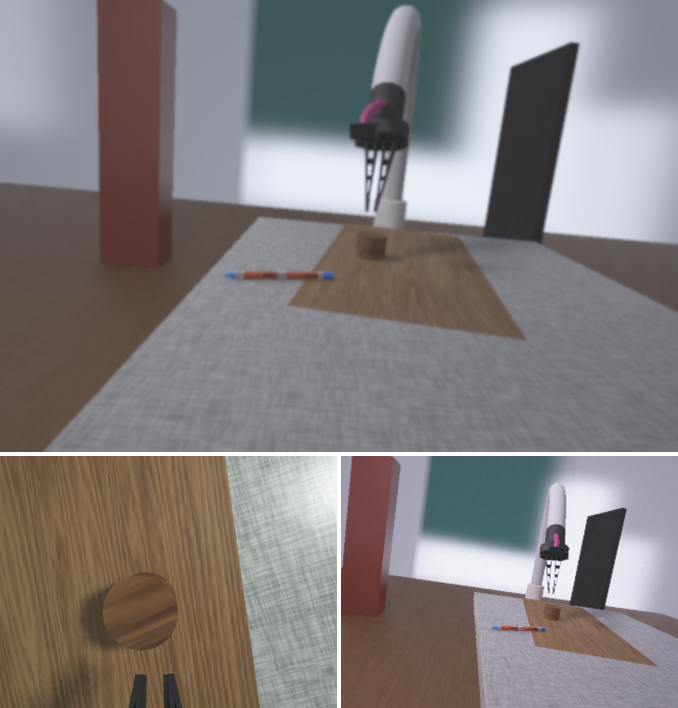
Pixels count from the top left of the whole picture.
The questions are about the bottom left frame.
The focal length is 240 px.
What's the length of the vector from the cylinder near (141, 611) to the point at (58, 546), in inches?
My estimate is 3.4 inches.
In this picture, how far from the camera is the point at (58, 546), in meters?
It's about 0.174 meters away.
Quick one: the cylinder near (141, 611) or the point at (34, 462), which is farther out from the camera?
The point at (34, 462) is deeper.
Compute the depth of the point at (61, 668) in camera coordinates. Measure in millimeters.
Maybe 183 millimeters.
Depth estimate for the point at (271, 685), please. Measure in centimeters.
It's roughly 18.0 centimeters from the lens.
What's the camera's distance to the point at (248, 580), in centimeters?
About 17.4 centimeters from the camera.
